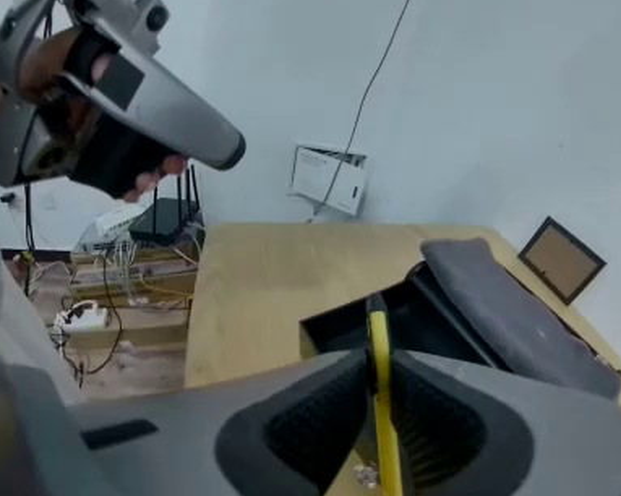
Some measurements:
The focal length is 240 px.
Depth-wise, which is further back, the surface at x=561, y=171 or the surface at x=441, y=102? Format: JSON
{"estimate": "surface at x=441, y=102"}

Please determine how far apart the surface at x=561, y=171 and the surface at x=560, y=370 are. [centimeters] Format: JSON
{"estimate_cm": 41.4}

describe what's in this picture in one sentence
A gripper's jaws hold a slim yellow object with a dark tip over a wooden table with an open black container on it, while a hand holds another gripper device at upper left and cables and networking gear sit in the background.

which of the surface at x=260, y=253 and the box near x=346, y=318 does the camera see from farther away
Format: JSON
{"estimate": "surface at x=260, y=253"}

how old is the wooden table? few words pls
Can't tell from the photo.

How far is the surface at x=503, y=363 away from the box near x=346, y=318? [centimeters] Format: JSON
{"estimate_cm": 14.5}

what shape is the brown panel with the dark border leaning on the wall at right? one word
Rectangular

